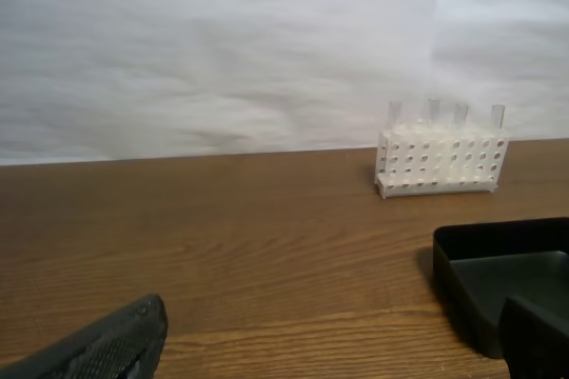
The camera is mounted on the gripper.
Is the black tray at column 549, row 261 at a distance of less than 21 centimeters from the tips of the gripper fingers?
No

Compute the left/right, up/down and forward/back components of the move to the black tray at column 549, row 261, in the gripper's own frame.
Right: 23.8 centimeters, down: 16.5 centimeters, forward: 24.0 centimeters

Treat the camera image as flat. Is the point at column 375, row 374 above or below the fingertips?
Below

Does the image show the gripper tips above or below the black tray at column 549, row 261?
Below

